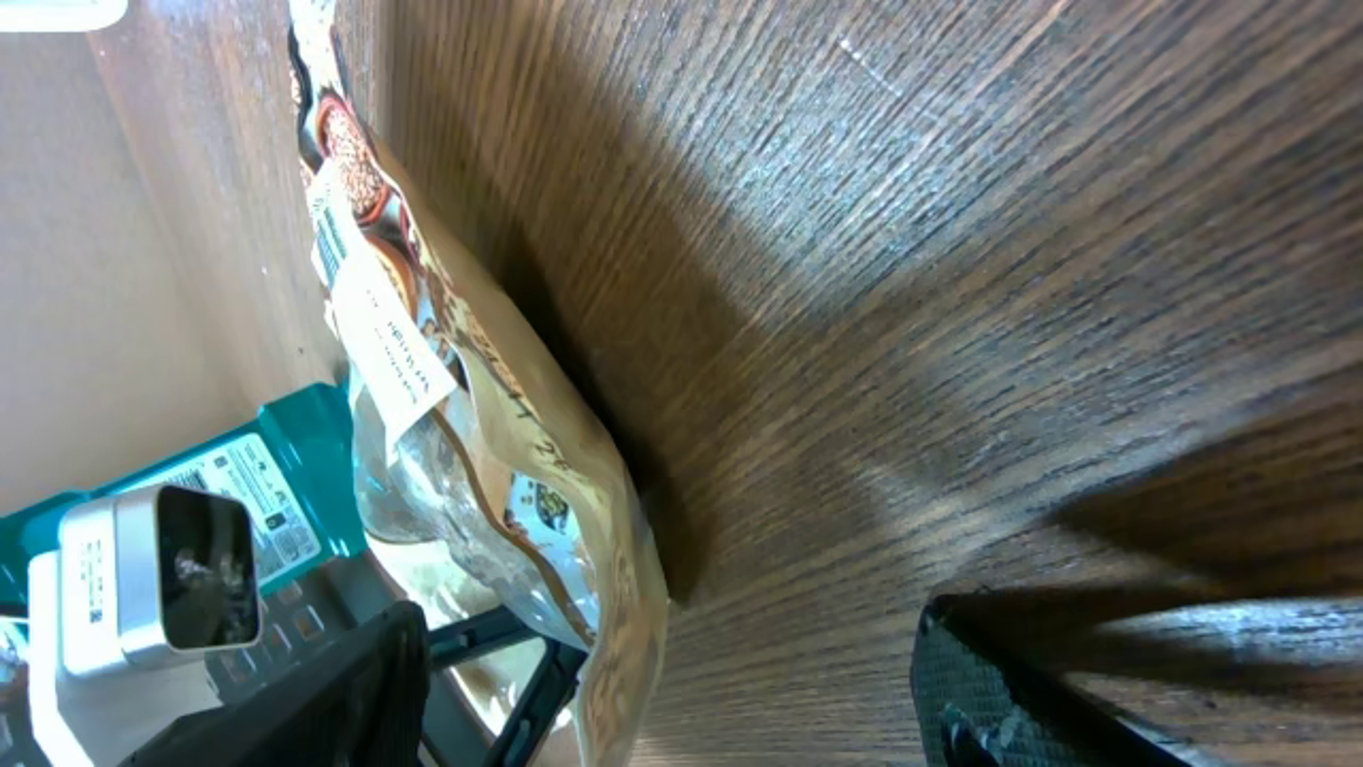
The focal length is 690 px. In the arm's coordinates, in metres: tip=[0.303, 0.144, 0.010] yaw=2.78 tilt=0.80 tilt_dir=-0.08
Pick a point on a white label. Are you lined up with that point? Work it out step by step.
White label: pixel (409, 382)
Spot straight below the gripper: (792, 531)
Offset right in the image ≈ -0.067 m
Offset up in the image ≈ 0.009 m
Image right, in the arm's axes = (cos(yaw), sin(yaw)) = (cos(2.78), sin(2.78)) = (-0.935, 0.354)
Image up, in the arm's axes = (-sin(yaw), cos(yaw)) = (-0.354, -0.935)
Move = offset right · image right + offset up · image up = -0.067 · (-0.935, 0.354) + 0.009 · (-0.354, -0.935) = (0.059, -0.032) m
New position = tip + move = (0.303, 0.144) + (0.059, -0.032) = (0.362, 0.112) m
Length of the move = √(0.059² + (-0.032)²) = 0.067 m
Lined up (within 0.02 m)? 0.067 ≥ 0.02, so no
